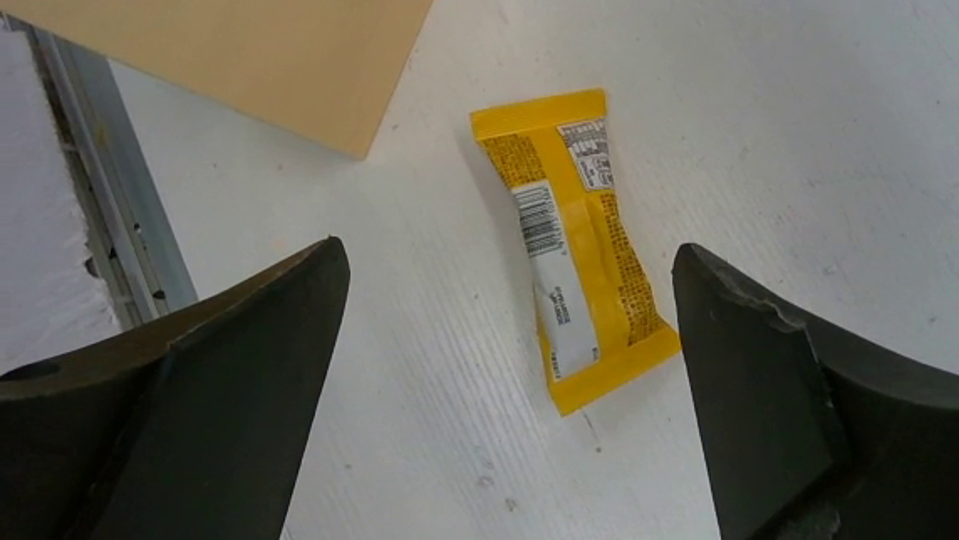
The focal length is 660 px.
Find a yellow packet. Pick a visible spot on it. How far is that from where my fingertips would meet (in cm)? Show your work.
Where the fingertips would meet: pixel (509, 259), depth ≈ 14.9 cm
Yellow packet: pixel (606, 334), depth ≈ 28.2 cm
Ahead = object depth − fingertip depth = 28.2 − 14.9 = 13.3 cm
Right of the fingertips ≈ 3.6 cm
Down from the fingertips ≈ 4.7 cm
Total distance = √(ahead² + right² + down²) = √(13.3² + 3.6² + 4.7²) = 14.6 cm
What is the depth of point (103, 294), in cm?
34.5
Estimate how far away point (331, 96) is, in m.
0.288
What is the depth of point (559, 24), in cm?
33.0
